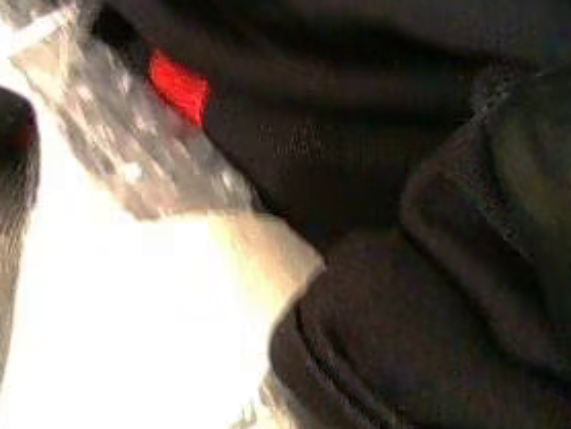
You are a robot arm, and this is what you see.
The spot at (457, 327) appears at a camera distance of 108 mm.
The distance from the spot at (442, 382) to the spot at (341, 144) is 42 mm.
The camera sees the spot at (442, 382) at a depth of 106 mm.
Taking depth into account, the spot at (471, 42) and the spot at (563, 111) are 25 mm apart.
